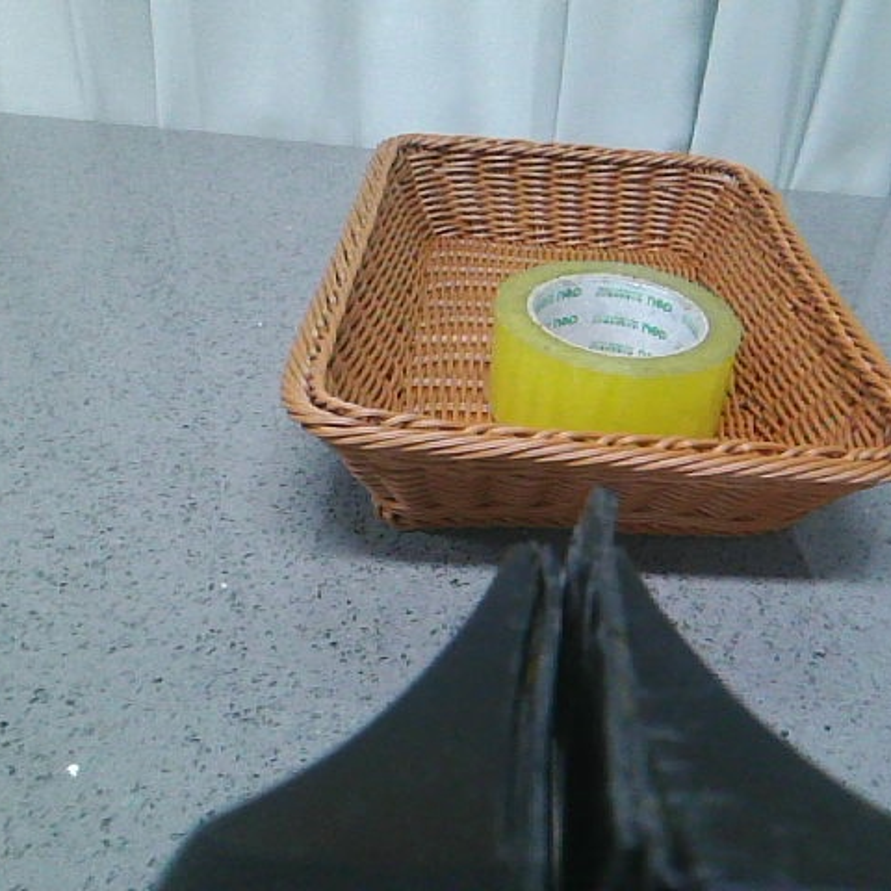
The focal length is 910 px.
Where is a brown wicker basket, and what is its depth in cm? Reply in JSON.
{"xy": [455, 212], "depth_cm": 59.1}
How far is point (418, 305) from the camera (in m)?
0.51
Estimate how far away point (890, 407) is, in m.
0.36
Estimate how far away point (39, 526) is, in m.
0.34
